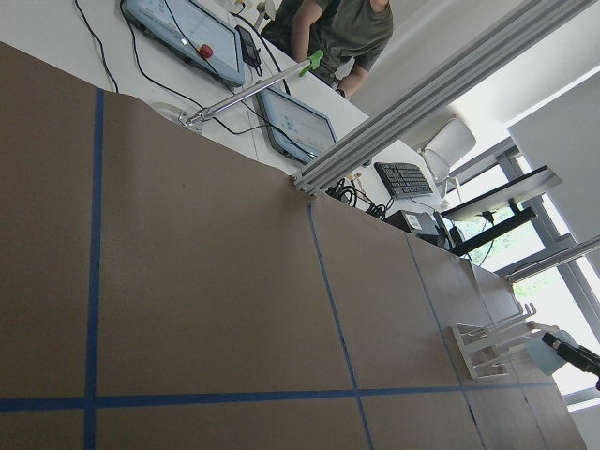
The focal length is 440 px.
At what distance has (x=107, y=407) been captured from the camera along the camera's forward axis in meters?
0.386

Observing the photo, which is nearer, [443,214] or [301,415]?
[301,415]

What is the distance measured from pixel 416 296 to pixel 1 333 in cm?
81.9

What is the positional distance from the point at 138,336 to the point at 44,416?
111 mm

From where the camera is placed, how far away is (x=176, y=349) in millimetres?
467

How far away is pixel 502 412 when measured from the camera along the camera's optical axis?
1.022 meters

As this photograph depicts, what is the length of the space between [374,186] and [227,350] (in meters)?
1.004

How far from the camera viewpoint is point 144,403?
0.413 metres

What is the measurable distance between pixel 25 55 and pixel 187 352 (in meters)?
0.393

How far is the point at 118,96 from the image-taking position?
585 millimetres

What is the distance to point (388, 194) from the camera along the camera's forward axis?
4.855 ft

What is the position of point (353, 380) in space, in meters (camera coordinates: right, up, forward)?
(0.082, -0.234, 0.667)

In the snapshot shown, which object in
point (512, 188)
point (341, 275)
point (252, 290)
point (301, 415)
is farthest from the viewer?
point (512, 188)

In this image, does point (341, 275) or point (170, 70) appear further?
point (170, 70)

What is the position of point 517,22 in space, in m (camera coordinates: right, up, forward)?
(0.297, 0.279, 0.592)

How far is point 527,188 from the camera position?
4.400ft

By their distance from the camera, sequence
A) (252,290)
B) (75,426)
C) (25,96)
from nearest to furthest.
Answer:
1. (75,426)
2. (25,96)
3. (252,290)

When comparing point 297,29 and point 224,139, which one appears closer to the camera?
point 224,139

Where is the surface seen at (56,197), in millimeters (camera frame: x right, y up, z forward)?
(-252, 31, 450)

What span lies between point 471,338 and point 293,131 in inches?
26.92

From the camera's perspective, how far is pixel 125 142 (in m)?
0.558

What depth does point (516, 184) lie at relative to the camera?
3.994ft

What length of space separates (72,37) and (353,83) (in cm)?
158.3
